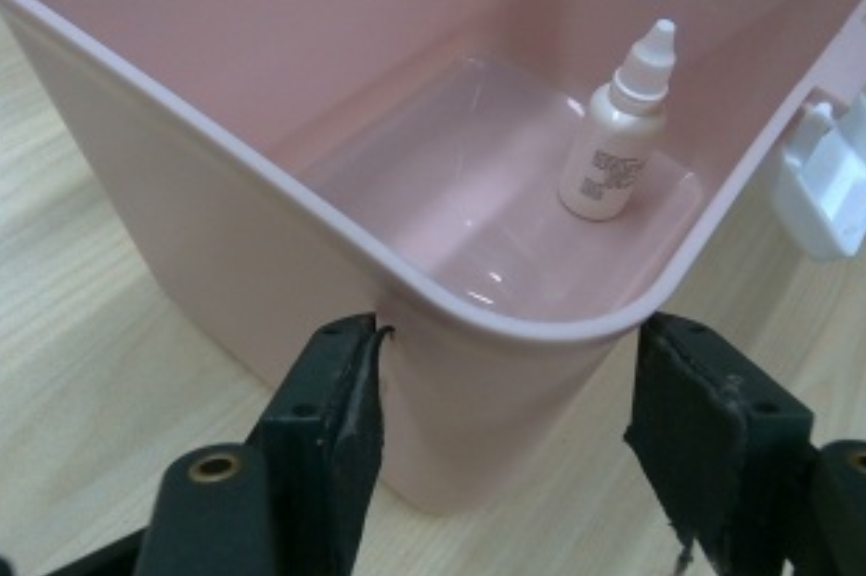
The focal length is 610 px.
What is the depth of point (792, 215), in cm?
13.2
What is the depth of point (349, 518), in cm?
7.5
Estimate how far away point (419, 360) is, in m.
0.091
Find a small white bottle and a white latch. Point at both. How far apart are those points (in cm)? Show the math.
Small white bottle: at (619, 129), depth: about 22.4 cm
White latch: at (836, 160), depth: about 13.8 cm
Difference across the image: about 4.3 cm
Depth difference = 22.4 - 13.8 = 8.6 cm
Total distance = sqrt(difference across the image^2 + depth difference^2) = sqrt(4.3^2 + 8.6^2) = 9.6 cm
